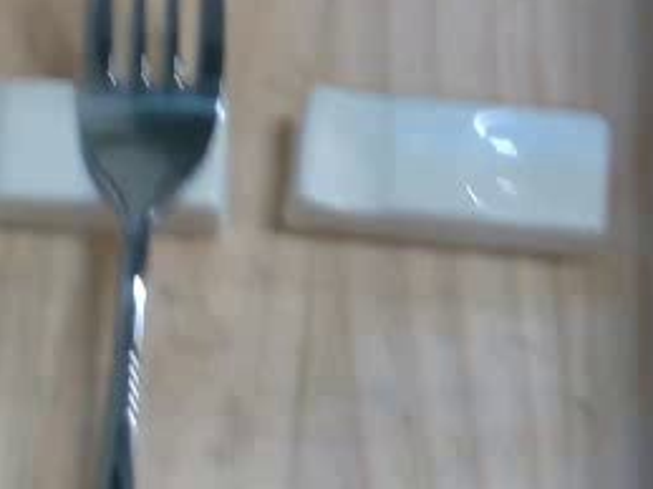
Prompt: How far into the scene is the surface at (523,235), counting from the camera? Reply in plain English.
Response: Close to 363 mm.

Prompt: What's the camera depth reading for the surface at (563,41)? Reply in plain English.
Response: I'd estimate 395 mm.

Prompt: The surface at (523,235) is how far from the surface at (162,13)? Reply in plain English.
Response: approx 102 mm

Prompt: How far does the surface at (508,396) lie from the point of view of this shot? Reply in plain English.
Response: That's 358 mm.

